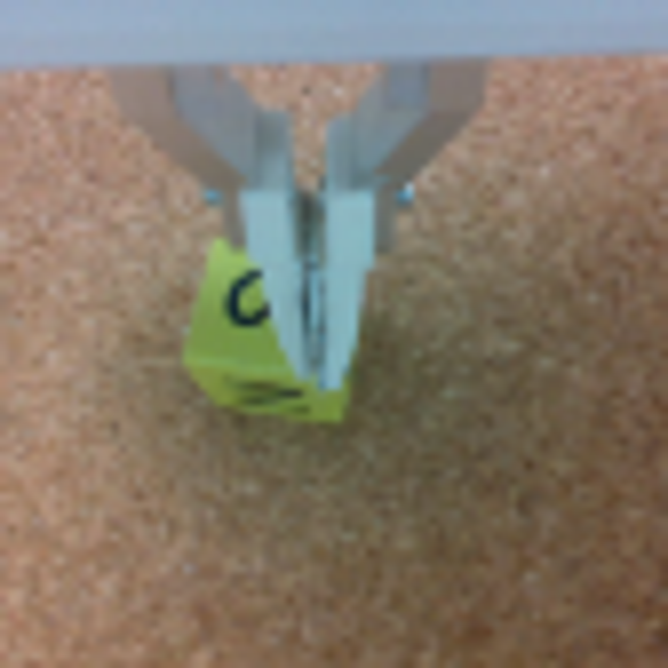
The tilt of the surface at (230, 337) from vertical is 78 degrees.
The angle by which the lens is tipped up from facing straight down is 25 degrees.
